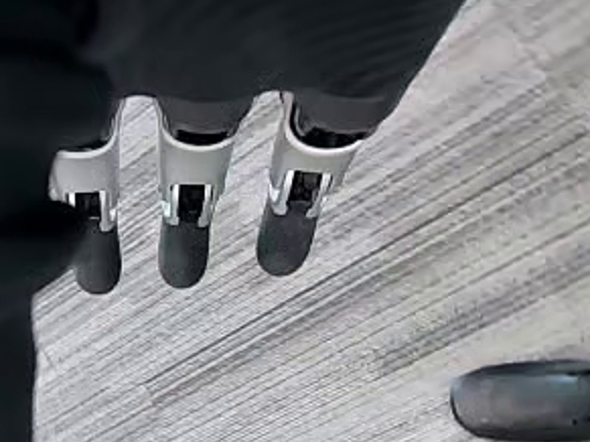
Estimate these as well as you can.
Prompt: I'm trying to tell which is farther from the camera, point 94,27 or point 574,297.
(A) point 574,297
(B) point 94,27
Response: A

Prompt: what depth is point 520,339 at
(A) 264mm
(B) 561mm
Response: B

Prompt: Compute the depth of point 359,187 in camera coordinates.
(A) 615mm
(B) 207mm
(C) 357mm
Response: A

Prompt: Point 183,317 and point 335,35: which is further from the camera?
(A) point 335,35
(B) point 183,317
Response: B

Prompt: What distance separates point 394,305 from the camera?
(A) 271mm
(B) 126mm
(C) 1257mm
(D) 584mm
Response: D

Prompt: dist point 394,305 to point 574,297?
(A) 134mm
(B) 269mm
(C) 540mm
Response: A

